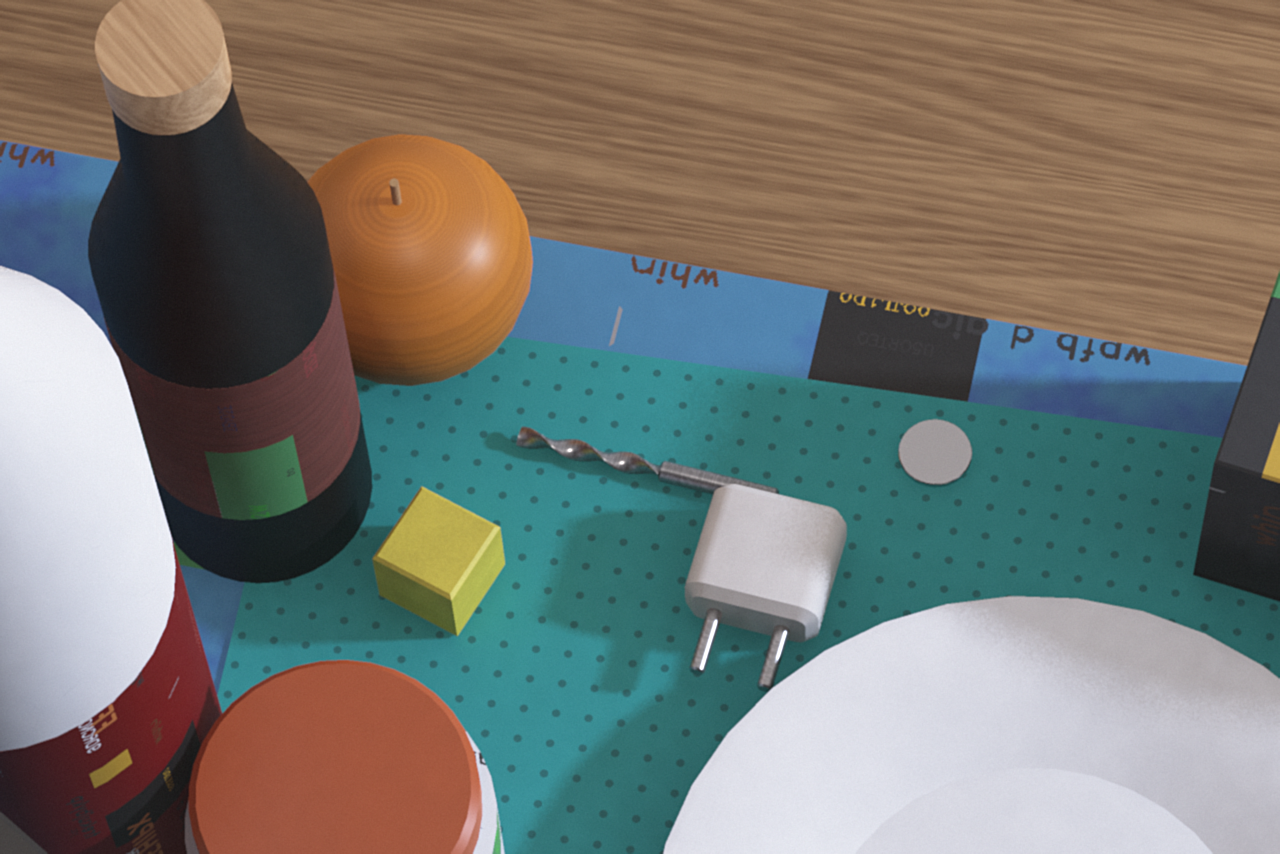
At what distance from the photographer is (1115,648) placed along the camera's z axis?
1.175m

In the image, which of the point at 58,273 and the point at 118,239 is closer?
the point at 118,239

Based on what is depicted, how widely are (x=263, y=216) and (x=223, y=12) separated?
1333mm

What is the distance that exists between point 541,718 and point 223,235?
19.1cm

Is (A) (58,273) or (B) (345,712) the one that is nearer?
(B) (345,712)

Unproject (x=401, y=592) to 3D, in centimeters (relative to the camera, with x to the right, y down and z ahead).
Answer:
(-6.5, 4.5, 119.4)

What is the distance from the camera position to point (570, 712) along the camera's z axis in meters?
1.189

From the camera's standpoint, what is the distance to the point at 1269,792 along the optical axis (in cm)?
115.9

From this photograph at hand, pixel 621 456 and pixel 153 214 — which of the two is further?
pixel 621 456

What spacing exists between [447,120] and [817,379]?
1.136m

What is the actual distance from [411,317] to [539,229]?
3.714 feet

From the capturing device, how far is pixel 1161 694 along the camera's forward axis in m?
1.171

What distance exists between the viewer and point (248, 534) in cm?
118.2

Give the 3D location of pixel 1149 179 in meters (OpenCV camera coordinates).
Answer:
(0.270, -0.131, 2.319)

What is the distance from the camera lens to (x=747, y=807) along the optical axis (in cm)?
115.8

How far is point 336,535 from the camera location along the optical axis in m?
1.204

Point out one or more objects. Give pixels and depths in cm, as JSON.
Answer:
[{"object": "bottle", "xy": [223, 309], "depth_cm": 108.0}, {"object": "coin", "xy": [935, 453], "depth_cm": 121.9}]

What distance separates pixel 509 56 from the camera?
236.7cm
